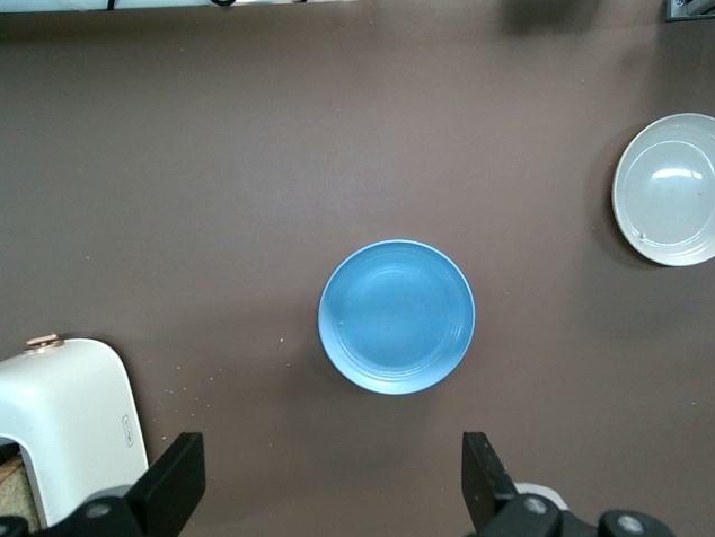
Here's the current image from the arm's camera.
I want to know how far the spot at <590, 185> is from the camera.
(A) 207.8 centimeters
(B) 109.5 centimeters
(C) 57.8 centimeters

(C) 57.8 centimeters

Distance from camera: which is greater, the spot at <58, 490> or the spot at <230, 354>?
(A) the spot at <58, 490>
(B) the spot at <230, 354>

(B) the spot at <230, 354>

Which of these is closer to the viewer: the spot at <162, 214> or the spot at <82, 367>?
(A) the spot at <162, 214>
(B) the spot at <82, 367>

(B) the spot at <82, 367>

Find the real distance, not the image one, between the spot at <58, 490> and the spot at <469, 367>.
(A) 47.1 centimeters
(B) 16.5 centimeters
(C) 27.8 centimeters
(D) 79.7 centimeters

(A) 47.1 centimeters

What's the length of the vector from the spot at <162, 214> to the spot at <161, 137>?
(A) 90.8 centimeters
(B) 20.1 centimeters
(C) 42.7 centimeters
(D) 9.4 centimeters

(D) 9.4 centimeters

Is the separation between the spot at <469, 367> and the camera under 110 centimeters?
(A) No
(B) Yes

(B) Yes

